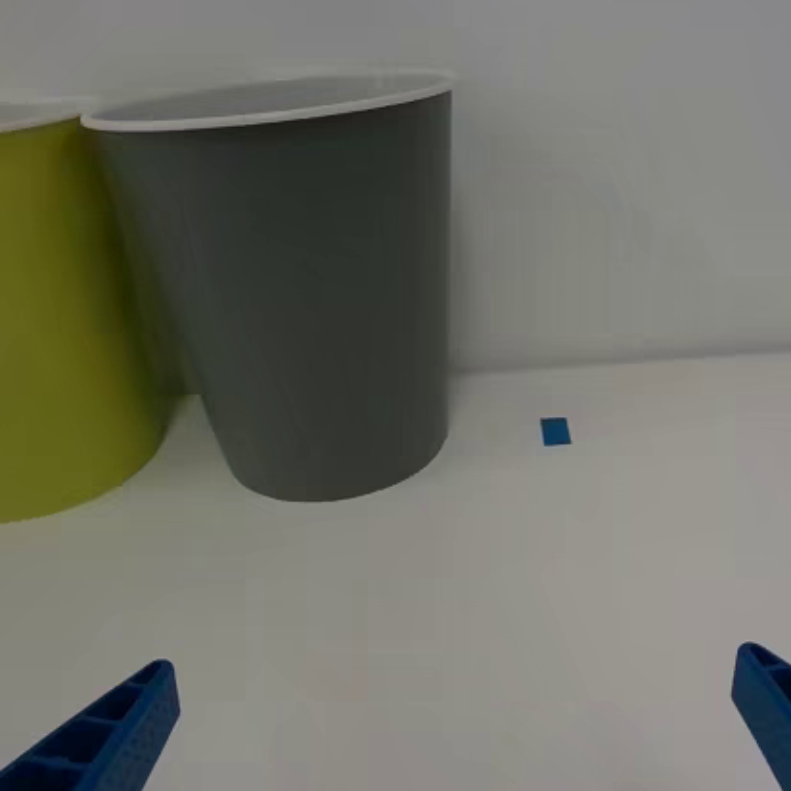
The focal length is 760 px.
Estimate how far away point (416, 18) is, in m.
0.493
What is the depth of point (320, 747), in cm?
32.1
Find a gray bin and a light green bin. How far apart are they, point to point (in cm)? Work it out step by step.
Gray bin: pixel (307, 303), depth ≈ 40.0 cm
Light green bin: pixel (60, 322), depth ≈ 43.5 cm
Difference in the image plane ≈ 15.1 cm
Depth difference = 43.5 − 40.0 = 3.5 cm
Total distance = √(difference in the image plane² + depth difference²) = √(15.1² + 3.5²) = 15.5 cm
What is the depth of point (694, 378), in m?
0.591
